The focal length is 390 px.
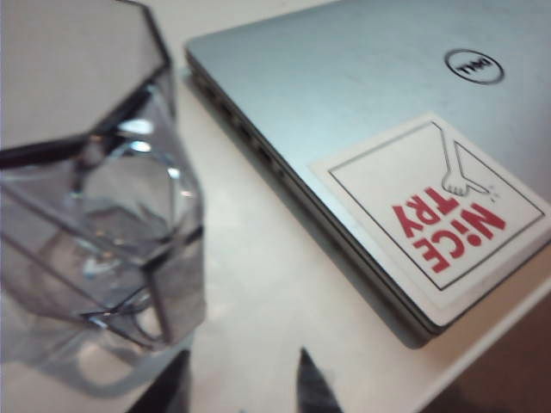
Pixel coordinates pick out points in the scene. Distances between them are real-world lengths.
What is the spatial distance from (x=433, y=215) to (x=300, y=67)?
12.9 centimetres

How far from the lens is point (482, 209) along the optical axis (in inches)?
7.52

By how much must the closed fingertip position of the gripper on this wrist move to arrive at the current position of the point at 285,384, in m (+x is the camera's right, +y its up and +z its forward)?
(0.010, -0.031, 0.058)

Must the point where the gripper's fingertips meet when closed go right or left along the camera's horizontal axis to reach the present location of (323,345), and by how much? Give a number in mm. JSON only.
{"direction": "right", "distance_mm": 26}

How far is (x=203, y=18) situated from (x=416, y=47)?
0.556 ft

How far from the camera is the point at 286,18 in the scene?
0.944 ft

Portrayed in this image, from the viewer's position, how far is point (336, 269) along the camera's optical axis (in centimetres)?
18.5

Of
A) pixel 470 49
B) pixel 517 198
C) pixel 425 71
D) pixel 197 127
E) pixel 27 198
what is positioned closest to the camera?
pixel 27 198

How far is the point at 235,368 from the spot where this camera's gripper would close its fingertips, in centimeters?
6.6

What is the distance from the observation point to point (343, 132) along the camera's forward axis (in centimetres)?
21.7

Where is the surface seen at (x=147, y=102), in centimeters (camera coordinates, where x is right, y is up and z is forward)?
(-3.2, 2.5, 9.2)

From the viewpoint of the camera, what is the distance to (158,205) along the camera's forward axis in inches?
3.55

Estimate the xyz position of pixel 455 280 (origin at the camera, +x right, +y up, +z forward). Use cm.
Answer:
(7.3, -3.1, 16.6)

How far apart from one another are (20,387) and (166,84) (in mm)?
127

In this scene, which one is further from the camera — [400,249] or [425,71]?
[425,71]

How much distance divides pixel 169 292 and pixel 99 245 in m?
0.023

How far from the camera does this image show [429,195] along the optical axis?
193 mm

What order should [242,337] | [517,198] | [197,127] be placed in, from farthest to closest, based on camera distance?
[197,127]
[517,198]
[242,337]

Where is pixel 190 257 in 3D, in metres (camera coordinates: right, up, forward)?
(-0.023, -0.012, 0.097)

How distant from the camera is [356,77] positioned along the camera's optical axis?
0.250 metres

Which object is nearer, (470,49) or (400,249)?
(400,249)

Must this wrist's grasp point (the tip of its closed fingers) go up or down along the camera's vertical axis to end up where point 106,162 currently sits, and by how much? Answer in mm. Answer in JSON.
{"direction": "up", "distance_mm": 48}

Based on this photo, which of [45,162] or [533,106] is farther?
[533,106]

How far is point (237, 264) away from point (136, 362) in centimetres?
5.8

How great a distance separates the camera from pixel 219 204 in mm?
204

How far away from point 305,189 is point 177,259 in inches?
4.33

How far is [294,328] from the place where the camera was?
16.6 centimetres
